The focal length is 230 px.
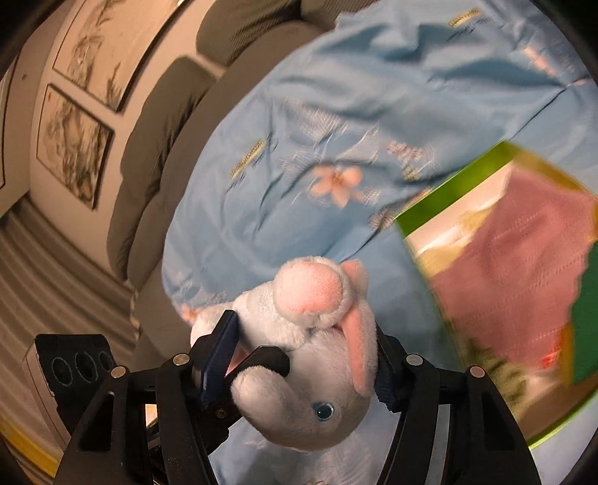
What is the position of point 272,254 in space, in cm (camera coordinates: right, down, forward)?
(-5.2, -0.1, 48.4)

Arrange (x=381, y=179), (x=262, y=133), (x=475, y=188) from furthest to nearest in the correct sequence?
(x=262, y=133)
(x=381, y=179)
(x=475, y=188)

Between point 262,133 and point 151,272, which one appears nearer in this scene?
point 262,133

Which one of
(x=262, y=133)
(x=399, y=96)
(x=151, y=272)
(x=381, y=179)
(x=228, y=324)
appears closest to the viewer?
(x=228, y=324)

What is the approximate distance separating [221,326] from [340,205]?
0.331 meters

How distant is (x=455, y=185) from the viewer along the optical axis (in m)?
0.220

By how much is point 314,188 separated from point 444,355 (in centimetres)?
31.8

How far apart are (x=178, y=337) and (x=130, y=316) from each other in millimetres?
840

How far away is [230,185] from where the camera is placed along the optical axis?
450 millimetres

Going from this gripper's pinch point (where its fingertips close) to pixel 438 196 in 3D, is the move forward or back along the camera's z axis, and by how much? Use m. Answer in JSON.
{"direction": "forward", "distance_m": 0.103}

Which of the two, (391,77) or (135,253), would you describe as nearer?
(391,77)

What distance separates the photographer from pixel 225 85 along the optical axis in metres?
0.469

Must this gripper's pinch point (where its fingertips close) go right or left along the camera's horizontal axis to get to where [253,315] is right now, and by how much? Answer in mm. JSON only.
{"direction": "left", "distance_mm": 21}

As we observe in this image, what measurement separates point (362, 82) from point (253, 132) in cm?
22.3

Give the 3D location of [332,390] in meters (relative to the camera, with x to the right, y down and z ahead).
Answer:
(0.015, 0.057, 0.084)

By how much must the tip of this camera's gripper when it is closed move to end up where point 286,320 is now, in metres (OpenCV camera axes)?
(-0.006, -0.009, -0.035)

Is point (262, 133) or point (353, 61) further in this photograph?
point (262, 133)

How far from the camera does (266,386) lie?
72 mm

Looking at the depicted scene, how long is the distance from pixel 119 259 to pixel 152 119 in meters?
0.697

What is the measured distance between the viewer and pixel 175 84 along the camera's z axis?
0.528m

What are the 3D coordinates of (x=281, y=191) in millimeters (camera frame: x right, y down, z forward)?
(-30, -116, 416)

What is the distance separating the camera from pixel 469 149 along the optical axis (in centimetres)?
26.5

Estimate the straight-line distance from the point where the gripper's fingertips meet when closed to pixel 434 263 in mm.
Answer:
148

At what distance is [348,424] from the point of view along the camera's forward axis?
0.272ft

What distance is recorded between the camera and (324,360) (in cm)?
8.9

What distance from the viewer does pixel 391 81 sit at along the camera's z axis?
255 mm

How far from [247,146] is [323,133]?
16.5cm
